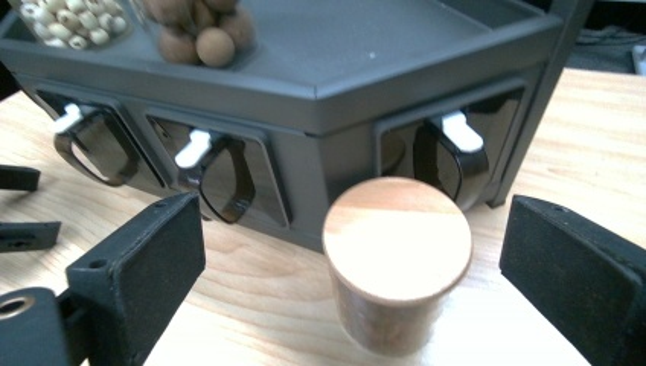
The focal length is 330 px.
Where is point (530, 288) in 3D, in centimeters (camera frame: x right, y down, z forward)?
(5.3, 2.7, 8.4)

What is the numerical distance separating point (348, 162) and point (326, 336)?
0.382 ft

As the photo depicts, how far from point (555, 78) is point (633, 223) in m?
0.142

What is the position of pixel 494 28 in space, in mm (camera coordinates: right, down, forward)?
(101, -91, 193)

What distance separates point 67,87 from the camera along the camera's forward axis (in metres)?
0.221

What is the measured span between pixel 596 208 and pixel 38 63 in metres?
0.405

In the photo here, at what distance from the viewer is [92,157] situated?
23.8 cm

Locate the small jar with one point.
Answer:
[396, 252]

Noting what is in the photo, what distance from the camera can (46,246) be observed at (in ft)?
0.888

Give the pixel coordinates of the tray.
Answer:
(425, 46)

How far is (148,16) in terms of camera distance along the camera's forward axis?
0.176 metres

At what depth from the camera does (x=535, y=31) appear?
15.4 centimetres

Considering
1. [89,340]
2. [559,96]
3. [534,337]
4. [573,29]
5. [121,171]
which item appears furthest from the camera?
[559,96]

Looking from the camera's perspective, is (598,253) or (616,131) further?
(616,131)

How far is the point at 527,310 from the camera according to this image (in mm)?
208

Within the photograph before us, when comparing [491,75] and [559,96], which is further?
[559,96]

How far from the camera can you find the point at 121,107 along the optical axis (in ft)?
0.681

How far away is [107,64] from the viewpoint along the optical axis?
0.183 metres

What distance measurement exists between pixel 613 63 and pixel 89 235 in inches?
80.78
